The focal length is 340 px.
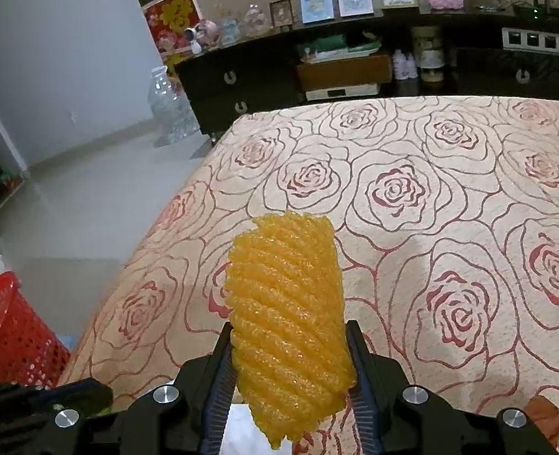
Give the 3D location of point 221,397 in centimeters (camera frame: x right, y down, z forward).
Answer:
(-1.6, 4.6, 8.3)

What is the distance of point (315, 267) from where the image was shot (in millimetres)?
120

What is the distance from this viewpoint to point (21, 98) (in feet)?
7.350

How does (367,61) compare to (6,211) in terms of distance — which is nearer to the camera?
(367,61)

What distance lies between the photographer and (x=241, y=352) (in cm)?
10.2

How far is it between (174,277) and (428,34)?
4.200ft

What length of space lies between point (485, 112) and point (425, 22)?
0.776 m

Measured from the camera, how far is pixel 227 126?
1.430 m

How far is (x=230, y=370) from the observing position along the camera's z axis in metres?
0.098

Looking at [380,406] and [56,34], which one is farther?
[56,34]

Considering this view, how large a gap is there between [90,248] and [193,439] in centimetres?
139.8

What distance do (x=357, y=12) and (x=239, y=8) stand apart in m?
0.729

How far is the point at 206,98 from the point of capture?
1354 millimetres

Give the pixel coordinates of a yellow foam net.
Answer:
(286, 323)

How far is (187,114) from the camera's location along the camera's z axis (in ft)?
5.806

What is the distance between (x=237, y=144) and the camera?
1.583 ft

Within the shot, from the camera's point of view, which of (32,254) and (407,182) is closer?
(407,182)

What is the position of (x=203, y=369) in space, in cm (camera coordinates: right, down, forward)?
(-2.1, 3.9, 8.7)
